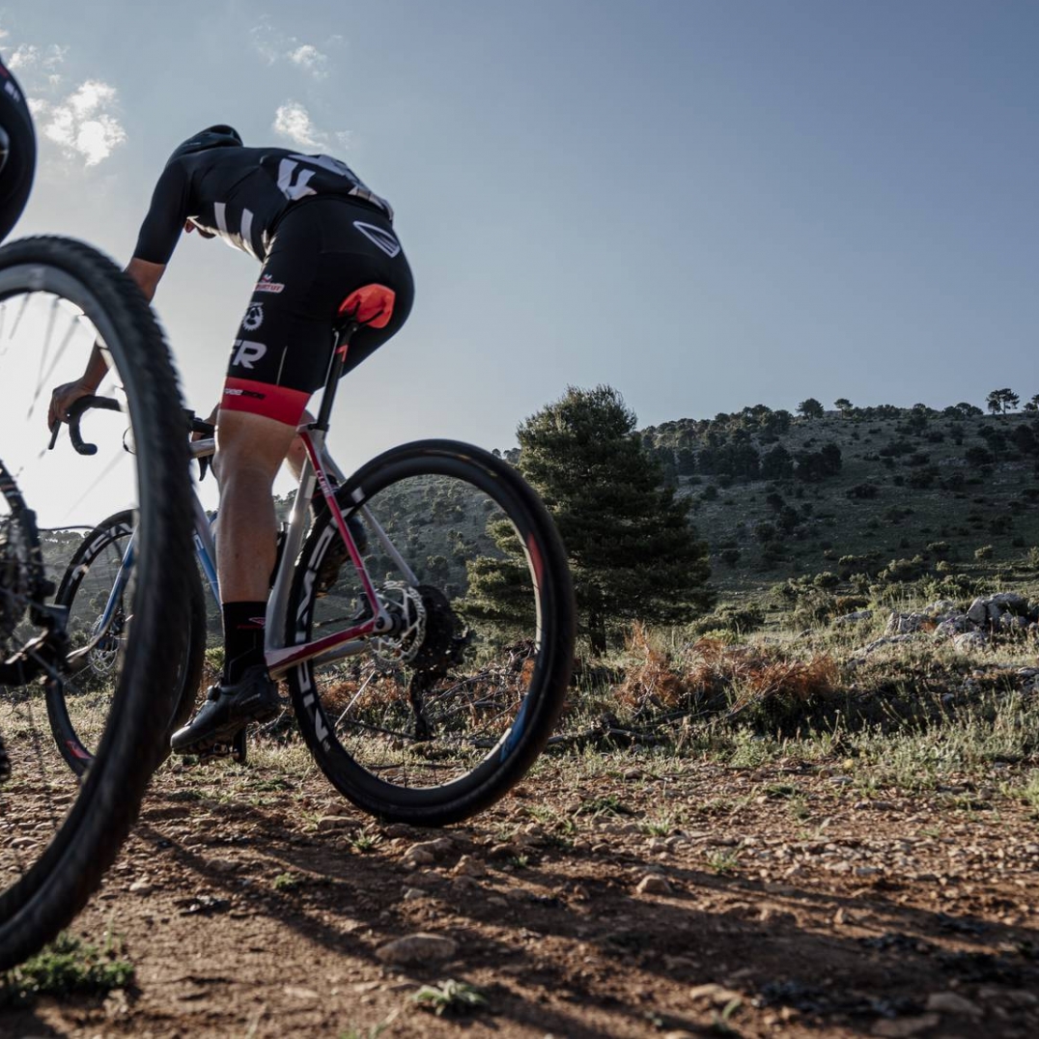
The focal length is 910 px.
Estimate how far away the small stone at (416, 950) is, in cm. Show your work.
Edge pixels: (376, 952), (457, 945)
True size ≈ 14.7 cm
Size in the image = sqrt((457 - 376)^2 + (952 - 945)^2) = 81 px
Distance = focal length * true size / size in the image = 910 * 14.7 / 81 = 165.1 cm
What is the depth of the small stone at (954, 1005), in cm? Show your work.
Edge pixels: (925, 1004), (982, 1011)
True size ≈ 8.3 cm
Size in the image = sqrt((982 - 925)^2 + (1011 - 1004)^2) = 57 px
Distance = focal length * true size / size in the image = 910 * 8.3 / 57 = 132.5 cm
